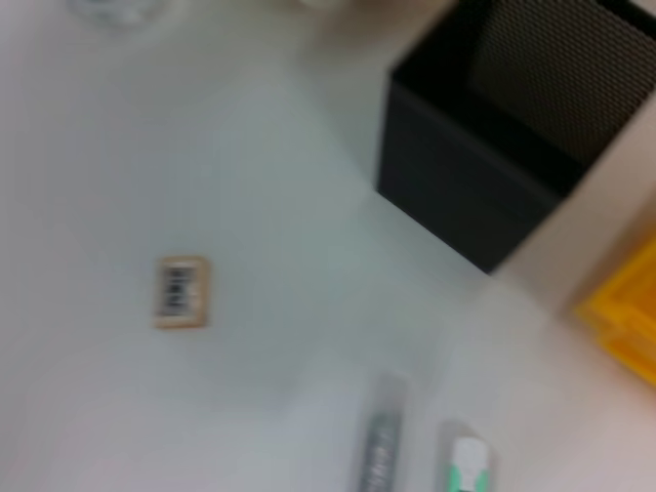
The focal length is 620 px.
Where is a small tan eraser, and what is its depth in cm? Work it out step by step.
Location: (182, 276)
Opposite edges: (181, 327), (185, 256)
Size in pixels = √((185 − 181)² + (327 − 256)²) = 71 px
Actual size ≈ 3.4 cm
Distance from the camera = focal length × actual size / size in pixels = 620 × 3.4 / 71 = 29.7 cm
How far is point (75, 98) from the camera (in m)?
0.329
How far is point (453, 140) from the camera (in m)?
0.209
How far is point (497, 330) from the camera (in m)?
0.287
